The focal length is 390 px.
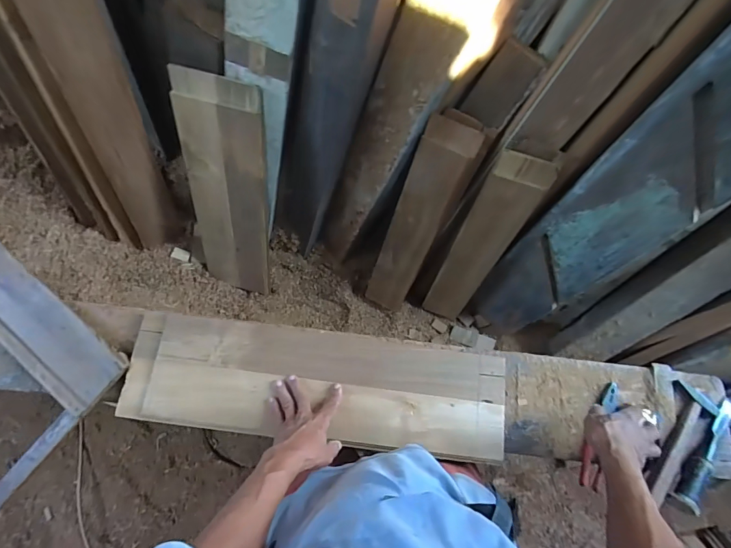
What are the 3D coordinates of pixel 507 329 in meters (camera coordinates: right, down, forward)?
(0.445, 0.175, 1.217)

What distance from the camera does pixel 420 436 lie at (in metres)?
0.681

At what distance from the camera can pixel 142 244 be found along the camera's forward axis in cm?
114.3

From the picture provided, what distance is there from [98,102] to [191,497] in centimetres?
113.4

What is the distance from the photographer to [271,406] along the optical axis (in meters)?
0.671

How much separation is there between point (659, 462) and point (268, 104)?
39.29 inches

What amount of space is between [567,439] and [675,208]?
453mm

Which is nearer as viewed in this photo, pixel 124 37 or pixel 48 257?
pixel 124 37

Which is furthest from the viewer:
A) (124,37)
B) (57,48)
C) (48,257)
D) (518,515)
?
(518,515)

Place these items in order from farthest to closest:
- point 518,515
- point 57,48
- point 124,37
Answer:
point 518,515 → point 124,37 → point 57,48

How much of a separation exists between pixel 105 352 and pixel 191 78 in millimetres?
540

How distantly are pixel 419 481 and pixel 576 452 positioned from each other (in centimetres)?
40.7

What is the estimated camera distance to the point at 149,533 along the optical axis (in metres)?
1.165

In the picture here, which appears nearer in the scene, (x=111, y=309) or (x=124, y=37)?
(x=111, y=309)

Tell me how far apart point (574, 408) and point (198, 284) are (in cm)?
101.1

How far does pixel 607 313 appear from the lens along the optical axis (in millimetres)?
1016

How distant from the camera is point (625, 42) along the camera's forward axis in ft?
1.904

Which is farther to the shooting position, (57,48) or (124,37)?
(124,37)

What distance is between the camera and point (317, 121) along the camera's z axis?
810 mm

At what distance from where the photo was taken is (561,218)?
2.734ft

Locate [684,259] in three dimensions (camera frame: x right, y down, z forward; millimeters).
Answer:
(680, -31, 824)

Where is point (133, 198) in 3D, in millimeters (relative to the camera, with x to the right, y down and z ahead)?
(-600, -195, 999)

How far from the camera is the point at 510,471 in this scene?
1.233m
